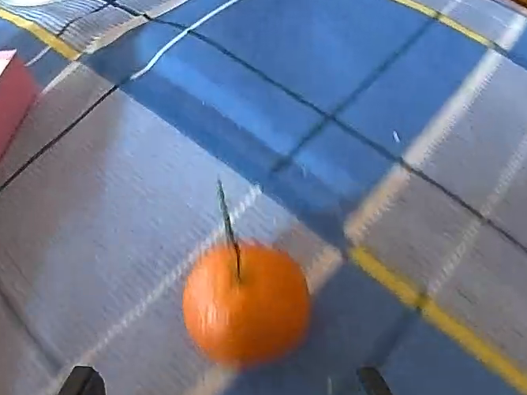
Determine whether the orange at (244, 297) is wider than 20 mm.
(a) Yes
(b) No
a
Give me the direct distance from the orange at (244, 297) to the green stem at (227, 222).
(a) 53 mm
(b) 25 mm
a
Tell me which of the orange at (244, 297) and the green stem at (227, 222) is more distant from the lens.
(a) the green stem
(b) the orange
a
